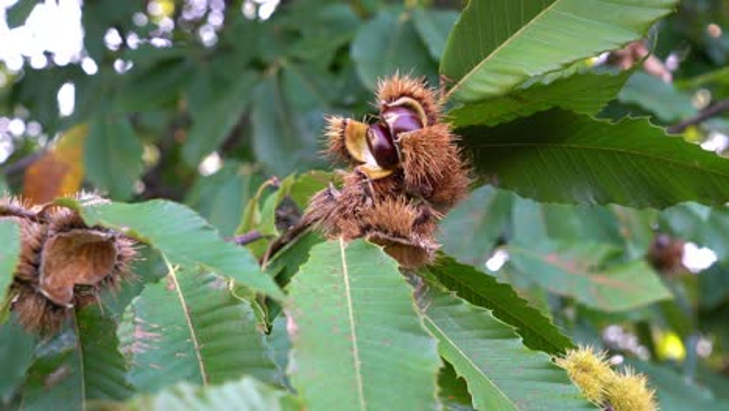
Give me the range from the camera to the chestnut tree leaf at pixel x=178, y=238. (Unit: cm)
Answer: The camera is separated from the chestnut tree leaf at pixel x=178, y=238 by 55.3 centimeters.
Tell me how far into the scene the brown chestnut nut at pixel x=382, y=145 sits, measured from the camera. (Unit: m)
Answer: From the viewpoint of this photo, the brown chestnut nut at pixel x=382, y=145 is 0.656 meters away.
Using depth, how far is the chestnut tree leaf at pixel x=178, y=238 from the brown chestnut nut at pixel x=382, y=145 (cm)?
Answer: The distance of the chestnut tree leaf at pixel x=178, y=238 from the brown chestnut nut at pixel x=382, y=145 is about 14.1 centimeters.
